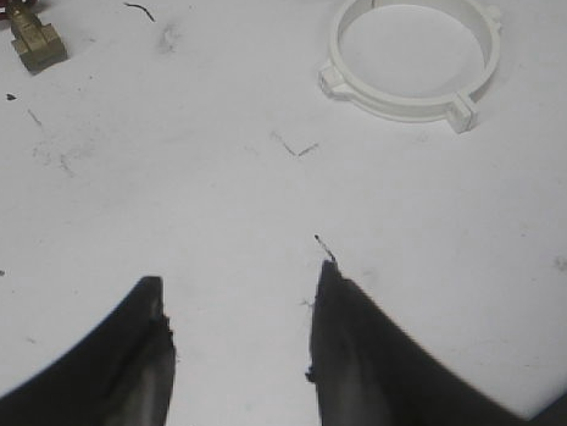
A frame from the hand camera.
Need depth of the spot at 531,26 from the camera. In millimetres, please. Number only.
461
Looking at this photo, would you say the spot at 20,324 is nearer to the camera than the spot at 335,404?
no
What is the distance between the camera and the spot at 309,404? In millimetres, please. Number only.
340
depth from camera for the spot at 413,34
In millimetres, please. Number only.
461
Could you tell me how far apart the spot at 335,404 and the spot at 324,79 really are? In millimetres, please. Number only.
348
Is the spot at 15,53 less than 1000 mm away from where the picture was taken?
yes
